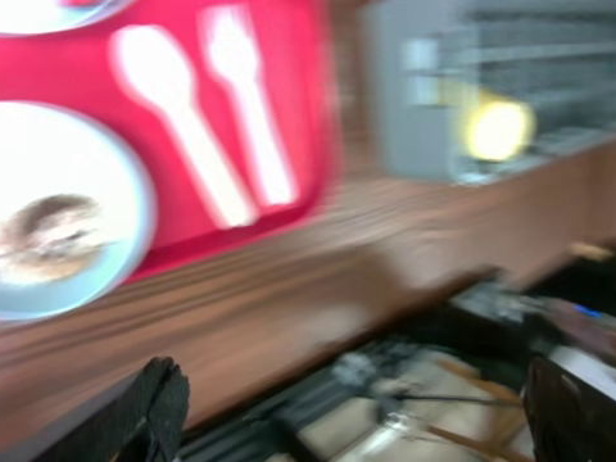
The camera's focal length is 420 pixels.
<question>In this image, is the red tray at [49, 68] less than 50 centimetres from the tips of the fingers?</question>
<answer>yep</answer>
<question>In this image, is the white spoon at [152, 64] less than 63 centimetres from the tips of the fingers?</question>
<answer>yep</answer>
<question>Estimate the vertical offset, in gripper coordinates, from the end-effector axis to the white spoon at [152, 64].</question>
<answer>5.1 centimetres up</answer>
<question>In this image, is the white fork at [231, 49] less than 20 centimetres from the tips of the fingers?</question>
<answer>nope</answer>
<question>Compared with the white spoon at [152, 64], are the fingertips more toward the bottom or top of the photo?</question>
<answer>bottom</answer>
